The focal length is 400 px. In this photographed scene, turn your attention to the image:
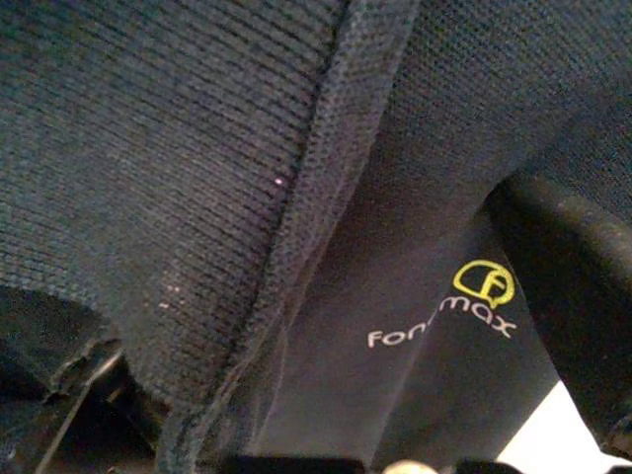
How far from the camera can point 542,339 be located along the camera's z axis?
0.265ft

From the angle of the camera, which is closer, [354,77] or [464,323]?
[354,77]

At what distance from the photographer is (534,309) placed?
0.272 ft

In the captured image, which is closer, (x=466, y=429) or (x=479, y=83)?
(x=479, y=83)

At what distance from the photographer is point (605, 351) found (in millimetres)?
65

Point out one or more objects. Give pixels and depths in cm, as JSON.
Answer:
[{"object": "yellow logo", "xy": [484, 282], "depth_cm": 12.0}]

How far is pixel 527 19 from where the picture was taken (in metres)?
0.067

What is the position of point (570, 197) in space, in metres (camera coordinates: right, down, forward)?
(0.053, -0.007, 0.082)

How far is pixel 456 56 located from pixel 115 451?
0.086m

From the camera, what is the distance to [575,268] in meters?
0.072

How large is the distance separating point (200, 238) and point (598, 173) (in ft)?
0.310

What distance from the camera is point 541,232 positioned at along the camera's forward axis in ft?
0.265

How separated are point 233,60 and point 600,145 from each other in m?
0.086

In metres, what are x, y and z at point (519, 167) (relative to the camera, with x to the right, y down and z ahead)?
(0.049, -0.015, 0.095)

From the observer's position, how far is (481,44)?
68 mm

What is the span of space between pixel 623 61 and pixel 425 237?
5.3cm

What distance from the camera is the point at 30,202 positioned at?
6.1 centimetres

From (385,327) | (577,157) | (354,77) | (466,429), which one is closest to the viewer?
(354,77)
